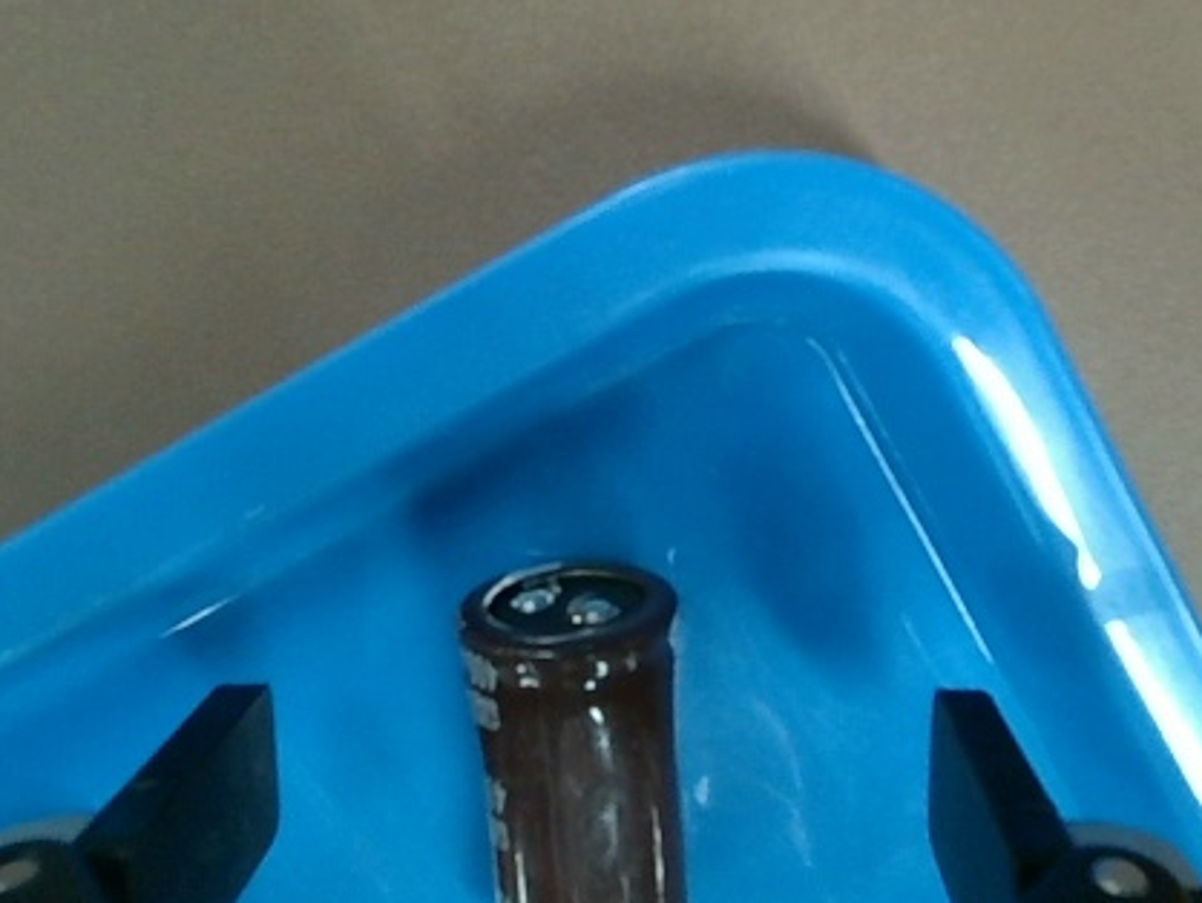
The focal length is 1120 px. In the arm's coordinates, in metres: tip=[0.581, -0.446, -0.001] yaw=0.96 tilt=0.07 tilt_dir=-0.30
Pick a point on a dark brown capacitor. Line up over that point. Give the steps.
Dark brown capacitor: at (576, 806)
Going straight down, the gripper lands at: (603, 749)
Offset right in the image ≈ -0.002 m
Offset up in the image ≈ 0.007 m (measured parallel to the ground, though from here the point appears below the landing spot)
Image right, in the arm's axes = (cos(yaw), sin(yaw)) = (cos(0.96), sin(0.96)) = (0.574, 0.819)
Image up, in the arm's axes = (-sin(yaw), cos(yaw)) = (-0.819, 0.574)
Move = offset right · image right + offset up · image up = -0.002 · (0.574, 0.819) + 0.007 · (-0.819, 0.574) = (-0.007, 0.002) m
New position = tip + move = (0.581, -0.446) + (-0.007, 0.002) = (0.574, -0.444) m
Length of the move = √((-0.007)² + 0.002²) = 0.007 m
Lined up already (within 0.02 m)? 0.007 < 0.02, so yes
